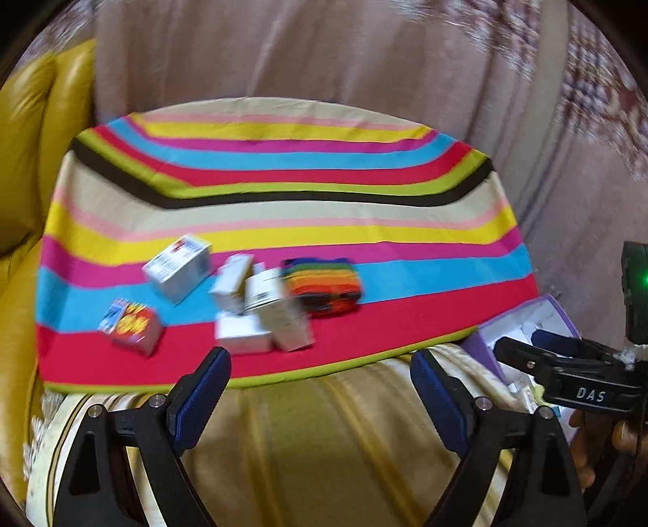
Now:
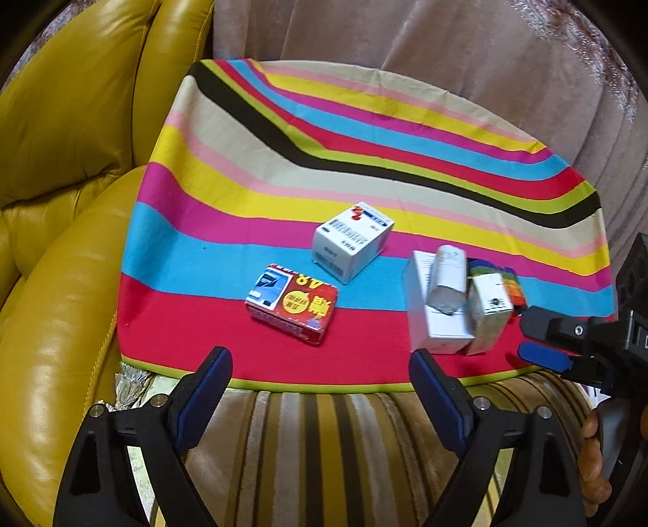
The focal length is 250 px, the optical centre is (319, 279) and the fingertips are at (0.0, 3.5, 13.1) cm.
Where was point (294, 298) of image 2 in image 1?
[123, 323]
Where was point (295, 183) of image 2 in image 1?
[158, 227]
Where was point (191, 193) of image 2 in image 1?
[75, 254]
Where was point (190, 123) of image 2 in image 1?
[71, 195]
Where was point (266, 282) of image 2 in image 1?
[109, 314]
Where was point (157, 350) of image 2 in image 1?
[64, 375]
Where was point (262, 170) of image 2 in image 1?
[130, 221]
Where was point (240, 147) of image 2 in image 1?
[111, 206]
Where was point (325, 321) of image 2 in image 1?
[151, 337]
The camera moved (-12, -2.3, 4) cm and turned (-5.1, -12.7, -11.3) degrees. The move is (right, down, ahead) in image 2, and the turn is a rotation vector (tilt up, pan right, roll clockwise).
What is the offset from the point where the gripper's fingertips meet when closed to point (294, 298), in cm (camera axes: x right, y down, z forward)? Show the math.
In image 1: (123, 323)
Lens distortion: too large to triangulate
Depth: about 17.0 cm
Right of the camera = (x - centre x) * depth / focal length = (294 - 319) * 17.0 / 250 = -1.7 cm
Down from the camera = (y - centre y) * depth / focal length = (298 - 279) * 17.0 / 250 = 1.3 cm
From the fingertips = (right, down, depth) - fingertips = (-1.7, 1.3, 17.0) - (0.0, 3.5, 13.1) = (-1.7, -2.2, 3.9) cm
Between the fingers? no
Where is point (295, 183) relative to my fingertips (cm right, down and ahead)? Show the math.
In image 1: (158, 227)
Lens distortion: too large to triangulate
Depth: about 31.1 cm
Right of the camera: about -3.2 cm
Down from the camera: about -12.6 cm
From the fingertips = (right, down, depth) - fingertips = (-3.2, -12.6, 31.1) - (0.0, 3.5, 13.1) = (-3.2, -16.1, 18.0) cm
Between the fingers? no
